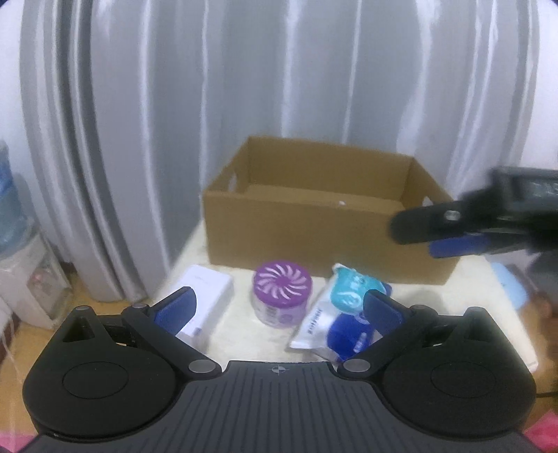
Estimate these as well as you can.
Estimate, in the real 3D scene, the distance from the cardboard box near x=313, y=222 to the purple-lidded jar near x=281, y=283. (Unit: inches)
2.9in
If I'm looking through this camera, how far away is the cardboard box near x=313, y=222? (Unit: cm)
27.6cm
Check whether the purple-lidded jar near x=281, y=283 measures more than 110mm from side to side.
No
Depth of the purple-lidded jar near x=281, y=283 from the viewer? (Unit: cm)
24.6cm
